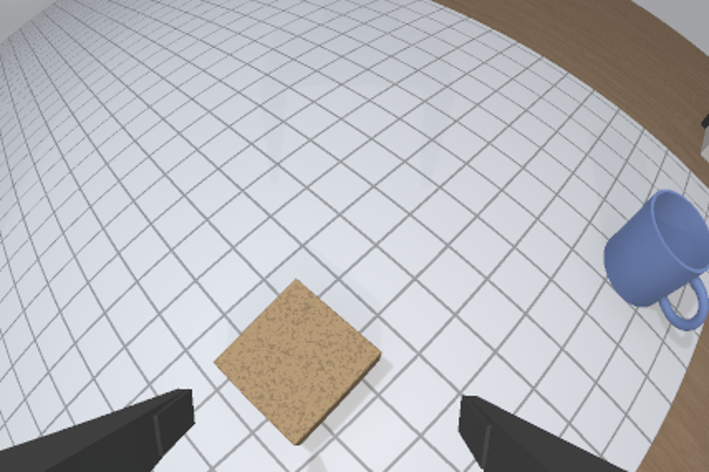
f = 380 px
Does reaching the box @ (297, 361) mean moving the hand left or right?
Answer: left
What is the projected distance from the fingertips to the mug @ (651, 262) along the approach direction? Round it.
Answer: around 0.10 meters
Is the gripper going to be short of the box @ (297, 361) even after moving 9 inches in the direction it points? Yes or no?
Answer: no
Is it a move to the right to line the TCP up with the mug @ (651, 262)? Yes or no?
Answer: yes
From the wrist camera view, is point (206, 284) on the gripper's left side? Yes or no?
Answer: yes
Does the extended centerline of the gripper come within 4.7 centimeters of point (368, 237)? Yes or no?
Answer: no
